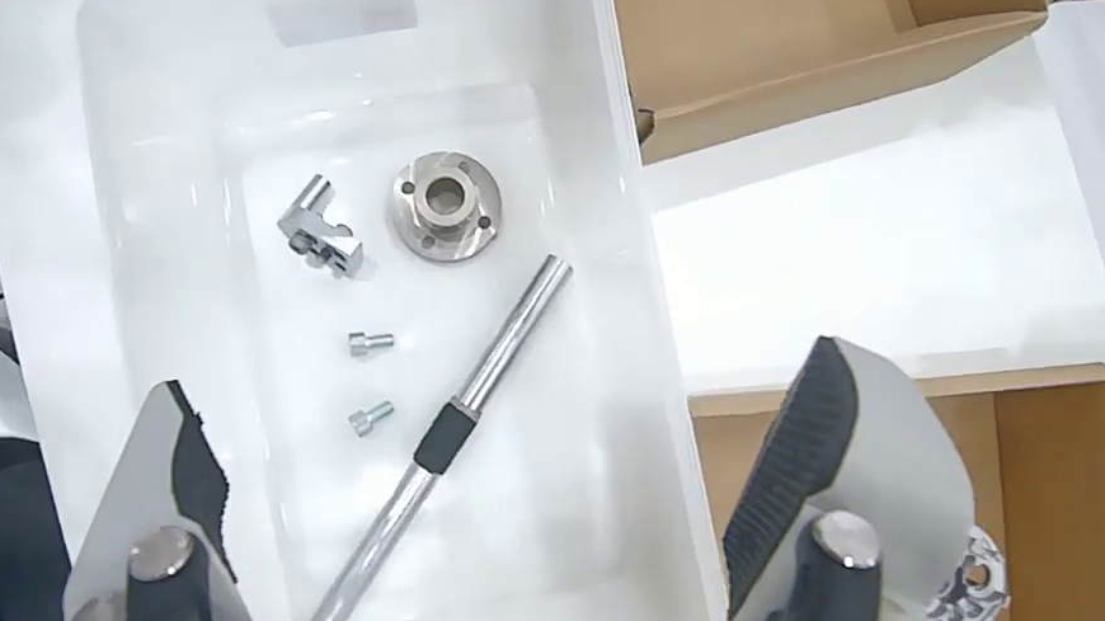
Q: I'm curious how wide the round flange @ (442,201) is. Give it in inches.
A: ~2 inches
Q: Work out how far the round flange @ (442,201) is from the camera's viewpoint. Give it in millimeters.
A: ~317 millimeters
